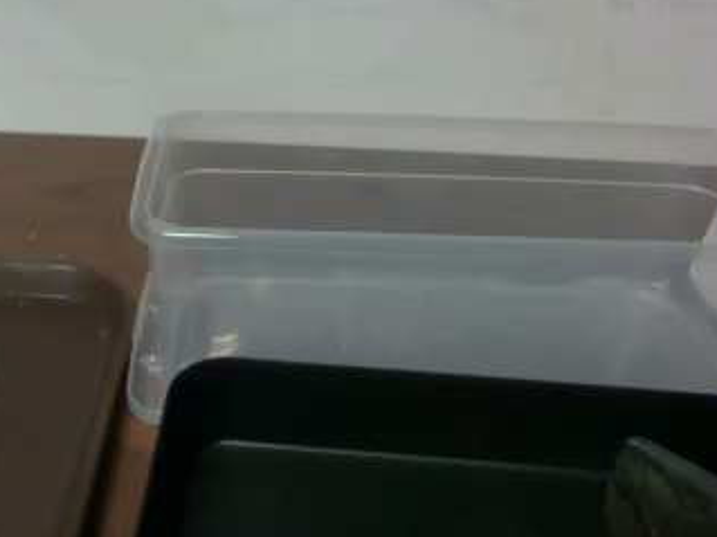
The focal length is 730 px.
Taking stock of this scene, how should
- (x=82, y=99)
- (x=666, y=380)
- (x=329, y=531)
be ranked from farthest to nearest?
(x=82, y=99), (x=666, y=380), (x=329, y=531)

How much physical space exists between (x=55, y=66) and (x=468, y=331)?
1.330 ft

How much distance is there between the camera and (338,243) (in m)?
0.296

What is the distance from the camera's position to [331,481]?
31.2 cm

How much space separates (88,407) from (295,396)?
0.098m

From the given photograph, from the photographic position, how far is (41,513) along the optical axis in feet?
0.899

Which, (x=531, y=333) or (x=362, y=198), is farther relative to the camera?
(x=362, y=198)

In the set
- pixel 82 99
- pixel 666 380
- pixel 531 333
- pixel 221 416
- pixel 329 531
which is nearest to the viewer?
pixel 329 531

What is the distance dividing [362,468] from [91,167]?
341 mm

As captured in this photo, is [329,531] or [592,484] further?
[592,484]

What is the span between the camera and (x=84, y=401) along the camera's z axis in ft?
1.074

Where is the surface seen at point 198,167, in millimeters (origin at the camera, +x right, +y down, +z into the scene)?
(-85, -53, 376)

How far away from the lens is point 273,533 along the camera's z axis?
28.6cm

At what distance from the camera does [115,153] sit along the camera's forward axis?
1.839ft

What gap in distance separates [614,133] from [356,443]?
8.65 inches

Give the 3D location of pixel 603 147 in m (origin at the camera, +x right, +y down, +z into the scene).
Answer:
(0.127, -0.065, 0.413)

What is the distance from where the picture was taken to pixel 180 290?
1.006 ft

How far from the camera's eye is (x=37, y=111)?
57.0 cm

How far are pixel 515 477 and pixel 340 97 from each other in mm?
361

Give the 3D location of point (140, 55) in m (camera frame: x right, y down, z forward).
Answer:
(-0.173, -0.171, 0.556)

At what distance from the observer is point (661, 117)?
0.642 meters

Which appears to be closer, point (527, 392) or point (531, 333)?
point (527, 392)

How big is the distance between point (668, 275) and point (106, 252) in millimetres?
305
